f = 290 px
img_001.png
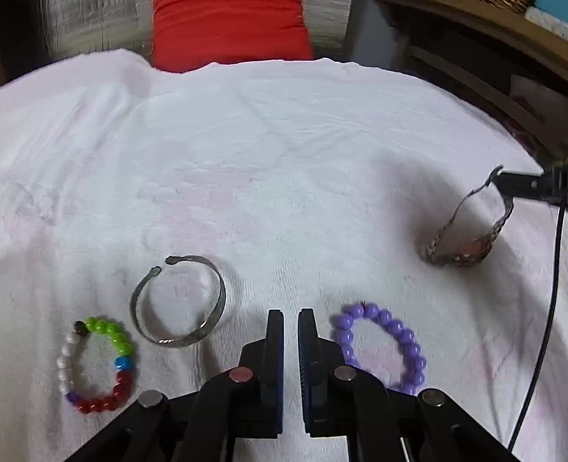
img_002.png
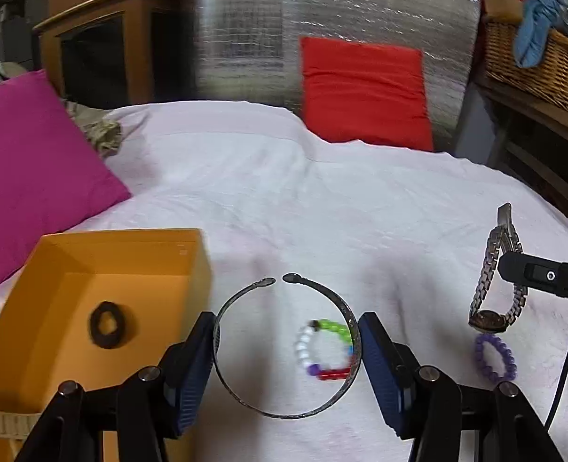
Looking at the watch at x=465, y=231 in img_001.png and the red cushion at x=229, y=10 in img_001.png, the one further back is the red cushion.
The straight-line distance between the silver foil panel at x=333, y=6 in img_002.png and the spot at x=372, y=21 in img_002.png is 0.14 m.
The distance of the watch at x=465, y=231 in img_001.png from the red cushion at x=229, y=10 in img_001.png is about 0.69 m.
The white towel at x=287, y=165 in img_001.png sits 0.25 m from the camera.
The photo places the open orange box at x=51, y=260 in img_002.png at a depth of 0.25 m.
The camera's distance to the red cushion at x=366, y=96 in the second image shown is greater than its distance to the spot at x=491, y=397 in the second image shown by 0.68 m.
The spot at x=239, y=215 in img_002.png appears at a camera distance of 0.38 m.
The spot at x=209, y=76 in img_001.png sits 0.44 m from the camera.
